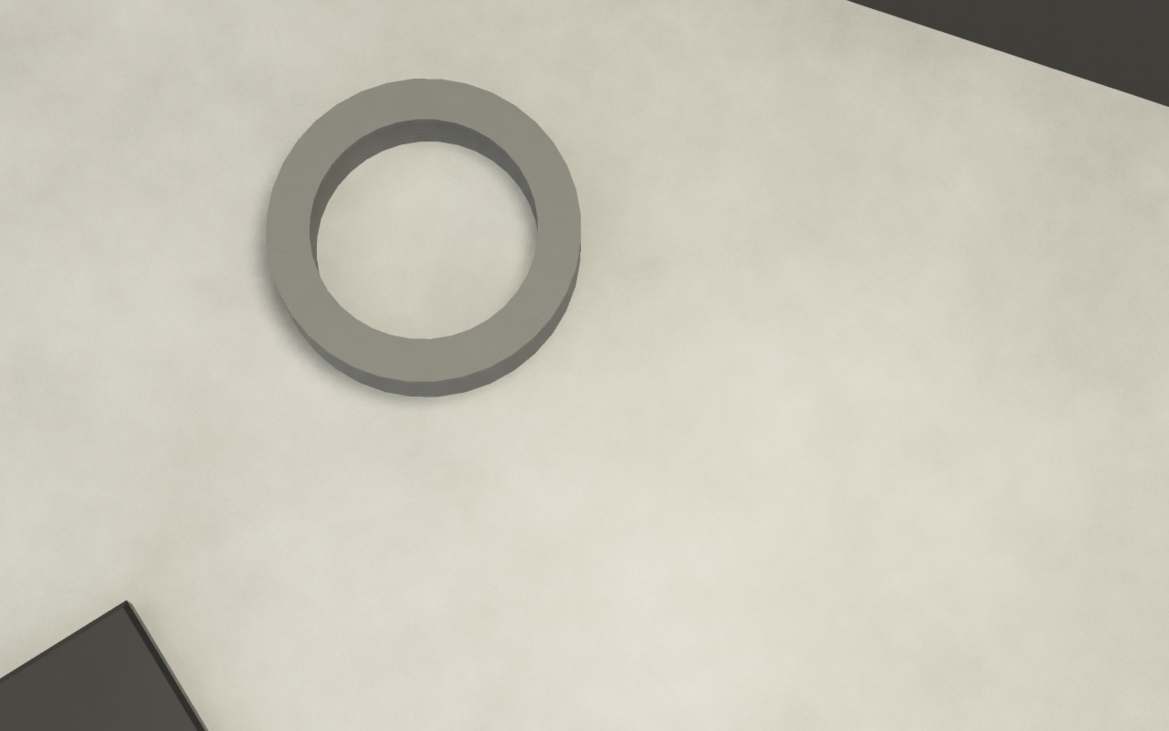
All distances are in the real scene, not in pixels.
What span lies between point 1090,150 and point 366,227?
9.89 inches

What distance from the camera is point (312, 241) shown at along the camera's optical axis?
80.6cm

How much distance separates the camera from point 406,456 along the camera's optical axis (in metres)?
0.804

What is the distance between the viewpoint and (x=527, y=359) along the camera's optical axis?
2.661ft

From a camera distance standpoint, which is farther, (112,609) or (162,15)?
(162,15)

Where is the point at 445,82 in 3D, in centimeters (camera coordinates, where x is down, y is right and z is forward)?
(-9.5, -4.7, 80.8)

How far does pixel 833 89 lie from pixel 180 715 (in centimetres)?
30.7

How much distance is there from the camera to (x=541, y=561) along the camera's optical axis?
0.796 metres

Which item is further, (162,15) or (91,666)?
(162,15)

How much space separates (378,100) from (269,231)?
0.058 metres

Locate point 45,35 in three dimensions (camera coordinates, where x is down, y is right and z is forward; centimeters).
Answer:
(-11.5, -18.8, 83.6)

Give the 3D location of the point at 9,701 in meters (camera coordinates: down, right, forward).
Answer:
(0.108, -0.184, 0.769)

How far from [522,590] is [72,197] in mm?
206

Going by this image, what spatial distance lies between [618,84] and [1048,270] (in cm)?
16.1

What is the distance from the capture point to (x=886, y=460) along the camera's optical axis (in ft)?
2.641

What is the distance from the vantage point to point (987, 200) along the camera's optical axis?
82.6cm

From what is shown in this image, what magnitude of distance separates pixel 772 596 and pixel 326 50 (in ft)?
0.800

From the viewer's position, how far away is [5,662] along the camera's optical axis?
2.584 ft

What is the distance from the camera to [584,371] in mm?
811

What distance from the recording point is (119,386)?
2.653 feet
